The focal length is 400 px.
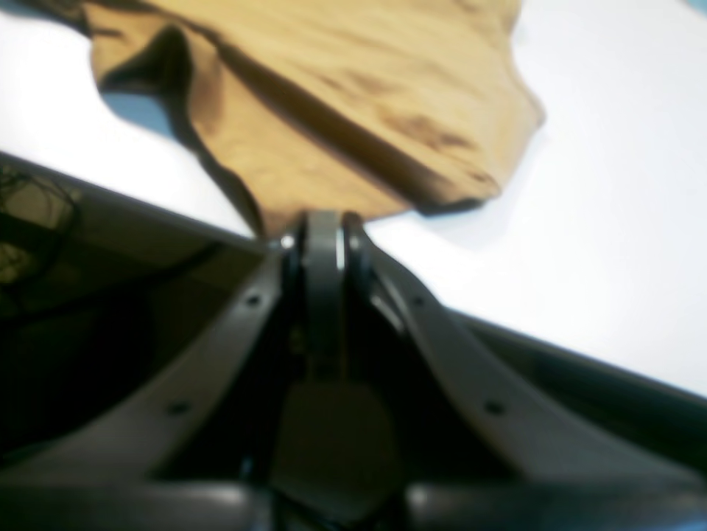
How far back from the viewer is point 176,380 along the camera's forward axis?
0.062m

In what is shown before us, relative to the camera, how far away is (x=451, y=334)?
75 millimetres

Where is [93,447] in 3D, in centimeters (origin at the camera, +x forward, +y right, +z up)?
(4.9, -3.3, -2.3)

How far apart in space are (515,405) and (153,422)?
0.168ft

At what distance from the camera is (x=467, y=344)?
0.073m

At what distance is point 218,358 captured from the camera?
67 mm

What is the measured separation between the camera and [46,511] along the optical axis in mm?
35

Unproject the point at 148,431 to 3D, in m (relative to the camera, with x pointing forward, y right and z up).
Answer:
(0.052, -0.027, -0.022)

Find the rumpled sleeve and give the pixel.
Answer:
[333, 110]

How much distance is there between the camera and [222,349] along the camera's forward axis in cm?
6.9

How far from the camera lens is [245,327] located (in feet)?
0.245

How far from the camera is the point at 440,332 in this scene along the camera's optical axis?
7.5 cm
